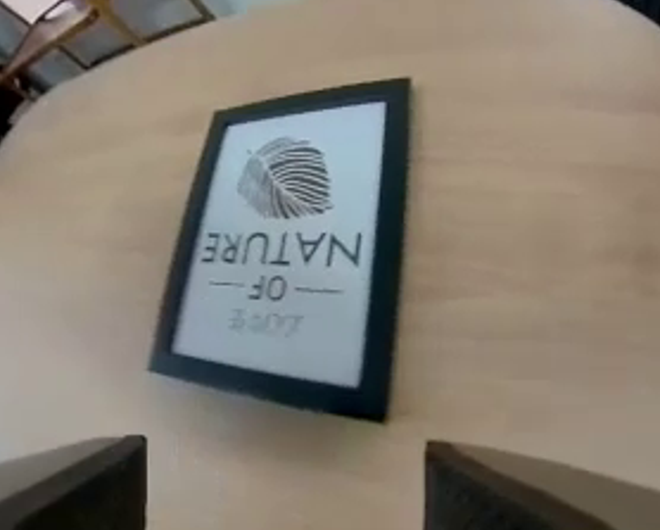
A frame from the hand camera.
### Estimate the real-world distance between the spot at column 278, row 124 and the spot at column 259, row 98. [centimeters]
About 4.3 cm.

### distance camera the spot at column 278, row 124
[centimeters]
About 24.8 cm.

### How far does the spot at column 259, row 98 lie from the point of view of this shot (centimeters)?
About 27.0 cm.

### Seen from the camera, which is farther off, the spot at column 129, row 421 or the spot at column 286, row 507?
The spot at column 129, row 421.

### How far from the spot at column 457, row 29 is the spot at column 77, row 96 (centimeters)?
About 49.9 cm.

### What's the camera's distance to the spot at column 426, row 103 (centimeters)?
About 21.6 cm.

